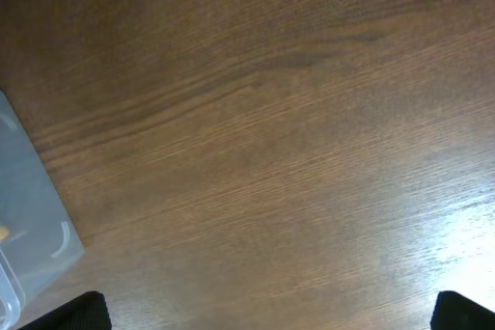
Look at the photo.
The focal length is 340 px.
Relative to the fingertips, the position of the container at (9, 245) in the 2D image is higher.
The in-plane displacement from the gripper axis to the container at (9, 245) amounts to 18 cm left and 6 cm down.
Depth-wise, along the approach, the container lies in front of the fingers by 12 cm.
